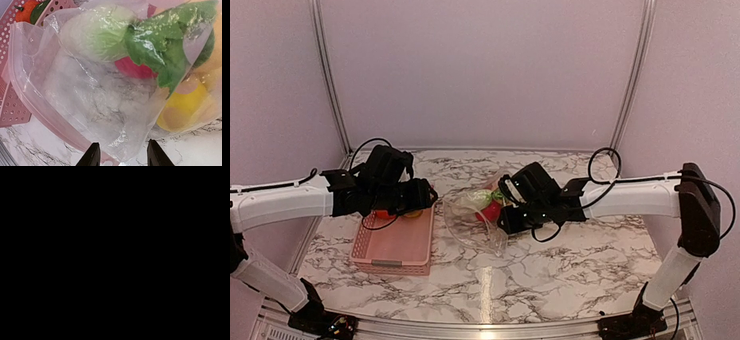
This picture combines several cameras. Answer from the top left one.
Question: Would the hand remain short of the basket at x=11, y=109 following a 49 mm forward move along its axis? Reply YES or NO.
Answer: YES.

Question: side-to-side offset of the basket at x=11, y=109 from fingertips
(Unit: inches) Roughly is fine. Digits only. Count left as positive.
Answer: 8

